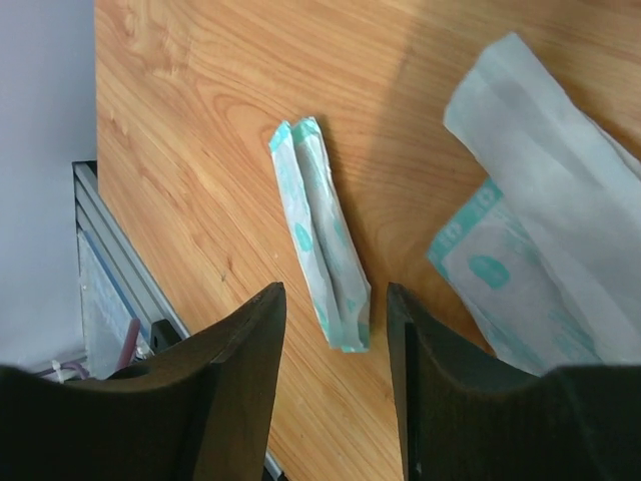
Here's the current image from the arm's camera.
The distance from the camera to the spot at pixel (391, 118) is 138 mm.
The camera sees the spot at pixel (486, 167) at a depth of 110 mm.
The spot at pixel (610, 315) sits 91 mm from the camera.
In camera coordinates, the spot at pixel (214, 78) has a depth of 215 mm.
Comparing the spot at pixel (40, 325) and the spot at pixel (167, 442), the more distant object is the spot at pixel (40, 325).
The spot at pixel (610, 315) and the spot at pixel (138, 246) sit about 337 mm from each other.
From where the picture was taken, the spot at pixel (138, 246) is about 355 mm away.
